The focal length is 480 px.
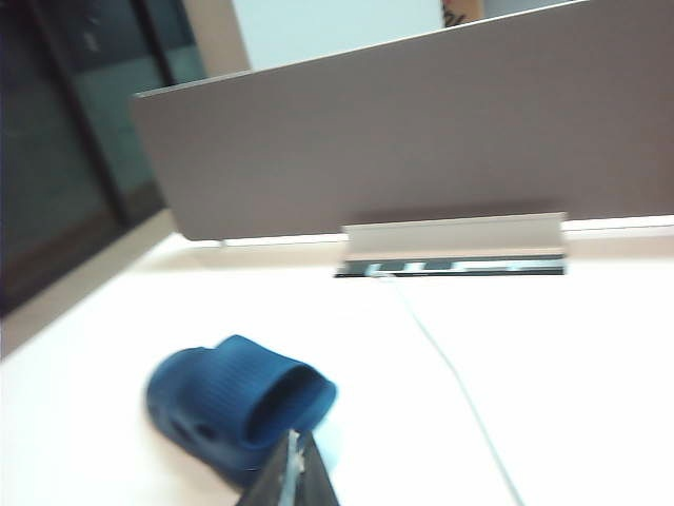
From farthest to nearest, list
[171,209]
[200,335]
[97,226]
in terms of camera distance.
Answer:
[97,226]
[171,209]
[200,335]

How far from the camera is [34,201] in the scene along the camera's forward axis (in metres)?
3.053

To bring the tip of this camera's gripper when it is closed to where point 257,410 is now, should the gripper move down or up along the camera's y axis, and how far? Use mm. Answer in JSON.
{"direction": "down", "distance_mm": 123}

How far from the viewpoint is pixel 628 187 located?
722 mm

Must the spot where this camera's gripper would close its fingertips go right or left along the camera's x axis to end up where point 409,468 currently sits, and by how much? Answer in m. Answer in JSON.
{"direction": "right", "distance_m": 0.074}

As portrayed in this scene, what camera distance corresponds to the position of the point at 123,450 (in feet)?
1.898

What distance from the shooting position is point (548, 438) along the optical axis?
1.532 ft

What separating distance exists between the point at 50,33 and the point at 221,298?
10.391 ft

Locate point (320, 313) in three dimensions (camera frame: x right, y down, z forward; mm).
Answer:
(-35, 98, 757)

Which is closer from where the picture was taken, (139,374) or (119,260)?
(139,374)

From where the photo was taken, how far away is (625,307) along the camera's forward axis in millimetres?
610

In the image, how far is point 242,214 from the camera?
39.32 inches

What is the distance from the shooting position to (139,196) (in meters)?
3.775

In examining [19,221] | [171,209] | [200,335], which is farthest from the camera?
[19,221]

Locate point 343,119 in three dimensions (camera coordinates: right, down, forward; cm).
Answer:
(0.1, -22.2, 80.6)

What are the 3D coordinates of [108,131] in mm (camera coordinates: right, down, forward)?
(-1712, -879, 3522)

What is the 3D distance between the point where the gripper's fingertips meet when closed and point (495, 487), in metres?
0.407

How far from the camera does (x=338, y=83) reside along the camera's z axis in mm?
776

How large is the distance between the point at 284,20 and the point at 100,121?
195.5cm

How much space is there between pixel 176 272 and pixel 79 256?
2.644m

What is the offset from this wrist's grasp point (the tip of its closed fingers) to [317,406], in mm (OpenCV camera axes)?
(-16, 111, 365)

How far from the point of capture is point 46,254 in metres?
3.095

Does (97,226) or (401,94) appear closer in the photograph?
(401,94)

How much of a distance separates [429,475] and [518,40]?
56.2 cm

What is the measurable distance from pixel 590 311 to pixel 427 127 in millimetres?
362

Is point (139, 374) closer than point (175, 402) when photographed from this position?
No

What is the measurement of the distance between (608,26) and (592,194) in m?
0.241
